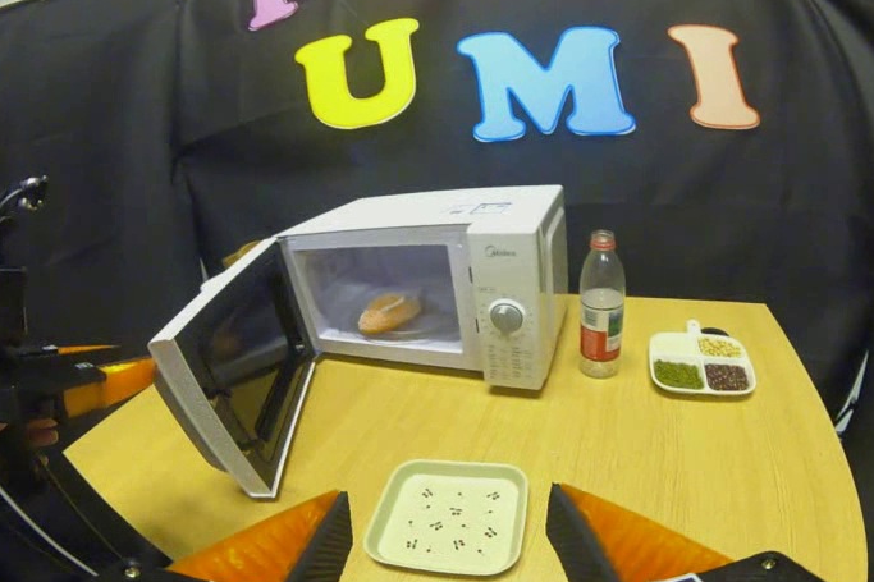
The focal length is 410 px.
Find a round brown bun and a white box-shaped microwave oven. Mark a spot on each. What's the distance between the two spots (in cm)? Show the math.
Round brown bun: at (389, 311), depth ~ 67.6 cm
White box-shaped microwave oven: at (439, 279), depth ~ 65.1 cm
Offset in the image plane ~ 10.1 cm
Depth offset = 67.6 - 65.1 = 2.5 cm
Straight-line distance = sqrt(offset in the image plane**2 + depth offset**2) = sqrt(10.1**2 + 2.5**2) = 10.4 cm
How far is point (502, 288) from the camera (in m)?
0.469
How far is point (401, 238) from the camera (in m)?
0.519
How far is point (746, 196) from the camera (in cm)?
57.4
